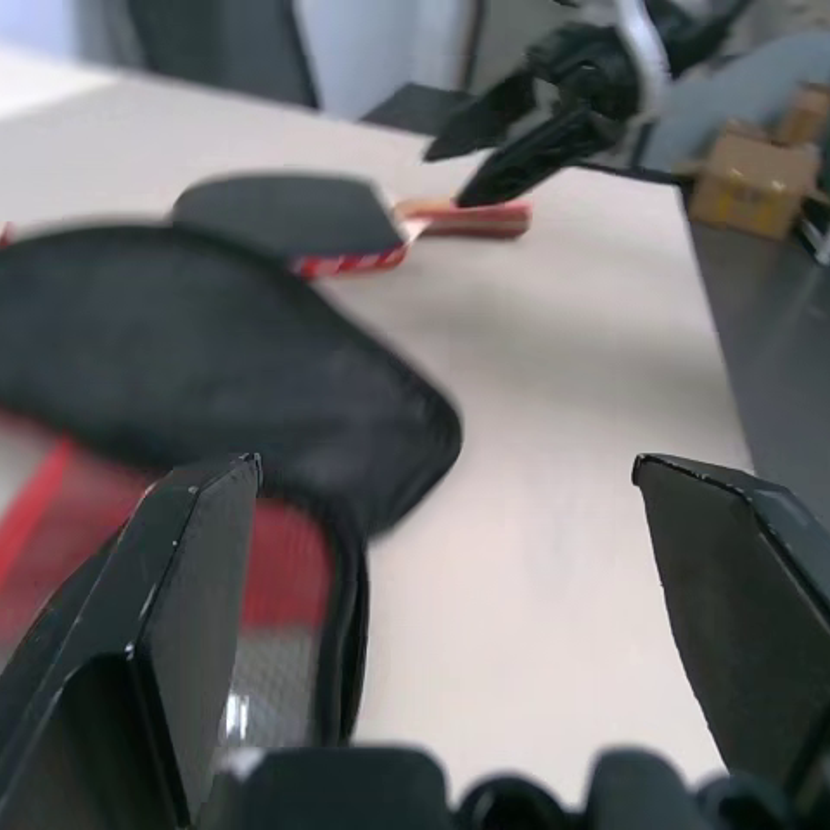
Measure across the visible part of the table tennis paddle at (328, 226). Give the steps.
True size ≈ 24.7 cm
Endpoints: (173, 219), (520, 235)
Size in pixels = √((520 − 173)² + (235 − 219)²) = 347 px
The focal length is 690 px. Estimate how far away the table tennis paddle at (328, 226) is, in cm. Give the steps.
Distance = focal length × true size ÷ size in pixels = 690 × 24.7 ÷ 347 = 49.1 cm
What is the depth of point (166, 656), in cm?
6.3
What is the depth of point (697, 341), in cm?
42.7
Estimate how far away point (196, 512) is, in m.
0.075
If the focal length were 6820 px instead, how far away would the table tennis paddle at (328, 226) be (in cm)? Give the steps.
Distance = focal length × true size ÷ size in pixels = 6820 × 24.7 ÷ 347 = 485.5 cm
